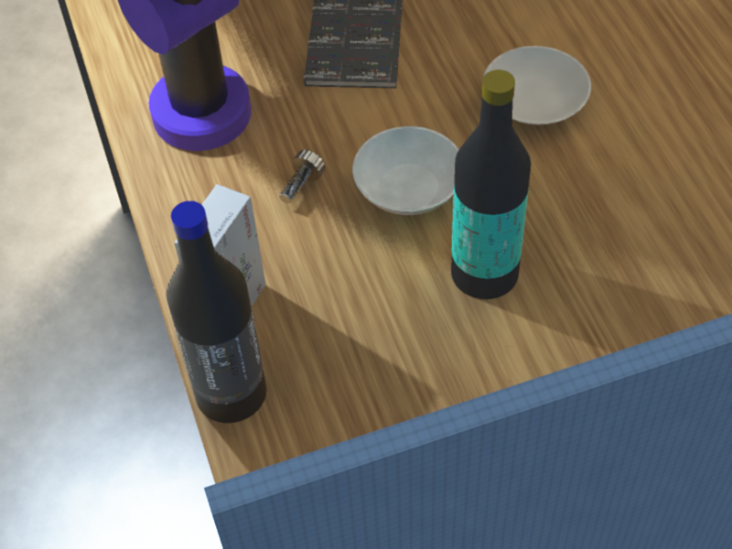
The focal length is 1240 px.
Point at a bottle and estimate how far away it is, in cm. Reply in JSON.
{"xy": [214, 323], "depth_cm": 114.2}
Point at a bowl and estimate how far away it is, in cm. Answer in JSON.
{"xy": [406, 169], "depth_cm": 148.0}
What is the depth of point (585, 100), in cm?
150.5
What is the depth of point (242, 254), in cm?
129.9
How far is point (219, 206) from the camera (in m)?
1.26
